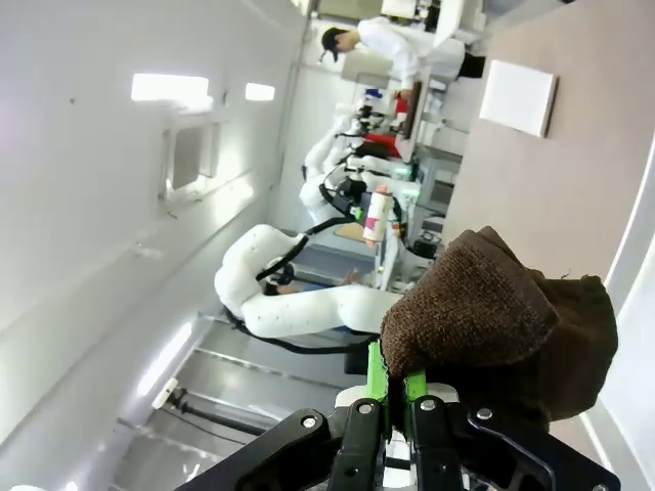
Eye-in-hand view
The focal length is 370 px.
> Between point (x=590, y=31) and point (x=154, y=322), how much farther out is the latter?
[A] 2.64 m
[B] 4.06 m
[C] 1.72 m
[A]
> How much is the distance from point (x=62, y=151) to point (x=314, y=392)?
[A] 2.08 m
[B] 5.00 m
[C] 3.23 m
[C]
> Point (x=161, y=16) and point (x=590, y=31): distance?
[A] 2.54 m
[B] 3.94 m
[A]
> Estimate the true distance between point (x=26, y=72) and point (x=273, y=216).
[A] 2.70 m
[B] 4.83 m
[B]
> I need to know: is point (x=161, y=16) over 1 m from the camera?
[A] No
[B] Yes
[B]
